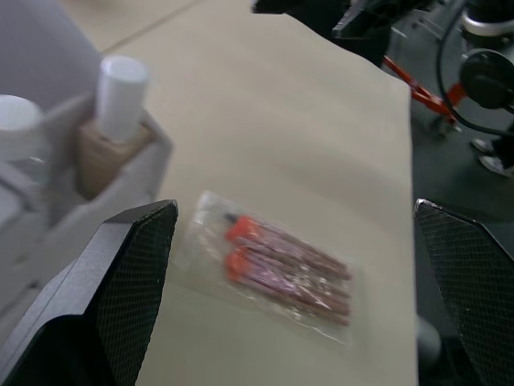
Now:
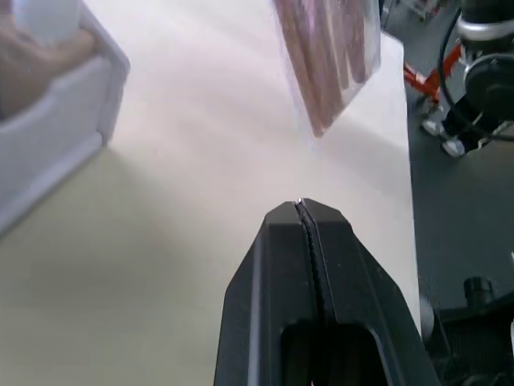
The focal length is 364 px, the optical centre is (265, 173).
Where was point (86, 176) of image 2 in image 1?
hidden
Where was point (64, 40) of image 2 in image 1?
[130, 137]
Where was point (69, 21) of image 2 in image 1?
[134, 124]
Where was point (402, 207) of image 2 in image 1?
[403, 244]
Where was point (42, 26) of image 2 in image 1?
[117, 130]
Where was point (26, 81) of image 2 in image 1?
[103, 166]
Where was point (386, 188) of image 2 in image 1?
[388, 228]
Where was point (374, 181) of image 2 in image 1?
[377, 222]
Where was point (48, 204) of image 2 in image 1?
hidden
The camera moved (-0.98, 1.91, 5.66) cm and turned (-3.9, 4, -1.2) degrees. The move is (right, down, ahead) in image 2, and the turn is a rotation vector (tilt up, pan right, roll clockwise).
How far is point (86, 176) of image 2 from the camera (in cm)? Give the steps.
Match in image 1: hidden, so can't triangulate
Estimated depth ~ 20.7 cm
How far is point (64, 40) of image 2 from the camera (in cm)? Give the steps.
Match in image 1: (130, 137)
Lens distortion: small
Corrected for the turn = (130, 137) rotated by (3.9, -4, 1.2) degrees = (100, 107)
Shift in y = 107 - 40 = 67 px
Pixels from centre = 107 - 173 = -66 px
Depth = (focal length * move down - pixels from centre * move ahead) / shift = (364 * 1.91 - (-66) * 5.66) / 67 = (695.24 - (-373.56)) / 67 = 1068.8 / 67 = 16.0 cm
